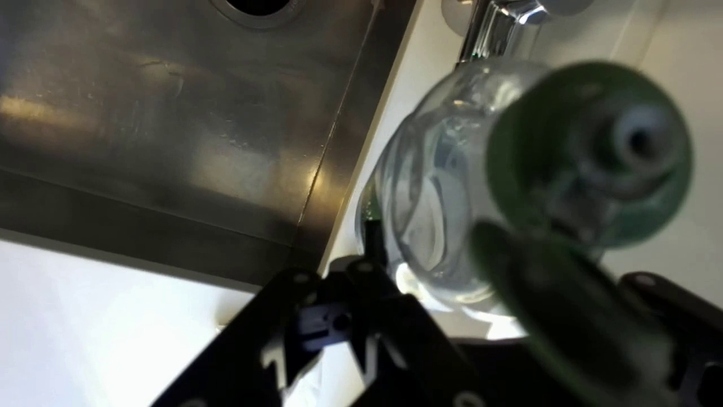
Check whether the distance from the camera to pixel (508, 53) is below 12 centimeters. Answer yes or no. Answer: No.
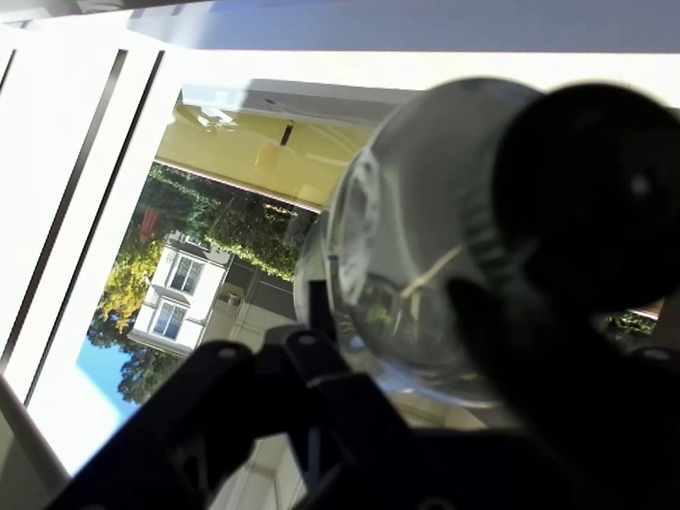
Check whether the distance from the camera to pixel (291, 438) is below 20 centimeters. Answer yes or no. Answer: Yes.
